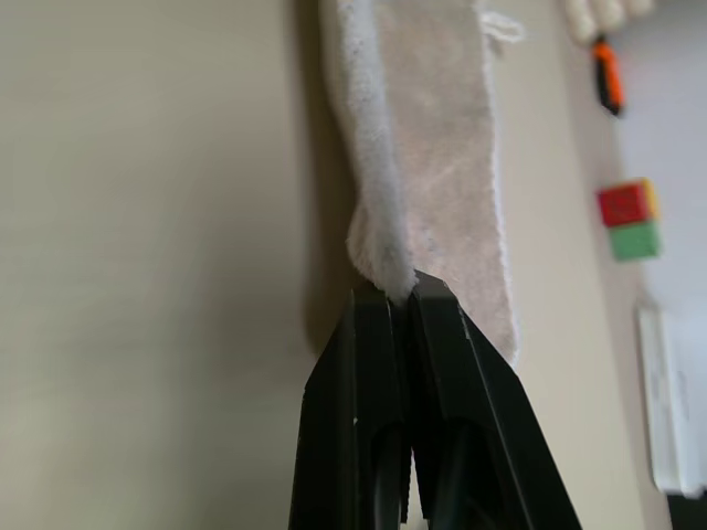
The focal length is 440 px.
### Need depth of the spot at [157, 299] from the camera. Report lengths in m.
Roughly 0.115 m.

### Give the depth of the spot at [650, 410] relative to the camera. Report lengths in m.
0.460 m from the camera.

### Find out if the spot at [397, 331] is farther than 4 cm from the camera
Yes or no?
yes

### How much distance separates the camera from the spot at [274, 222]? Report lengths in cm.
Around 14.7 cm.

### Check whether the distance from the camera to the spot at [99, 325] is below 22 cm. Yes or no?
yes

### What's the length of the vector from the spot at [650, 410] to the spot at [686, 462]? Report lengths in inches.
Estimated: 2.2 in.

